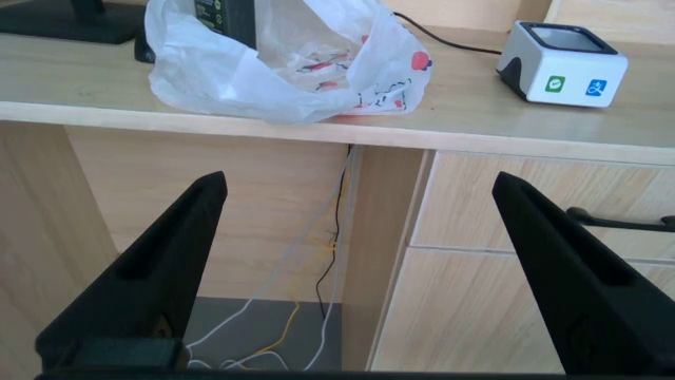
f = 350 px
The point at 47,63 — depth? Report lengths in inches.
about 15.7 in

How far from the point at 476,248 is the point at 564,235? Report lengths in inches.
about 12.6 in

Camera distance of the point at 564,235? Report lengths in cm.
about 9.7 cm

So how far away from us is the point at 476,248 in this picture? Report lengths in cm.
about 39.5 cm

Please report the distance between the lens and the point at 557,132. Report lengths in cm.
about 33.3 cm

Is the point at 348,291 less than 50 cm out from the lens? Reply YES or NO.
NO

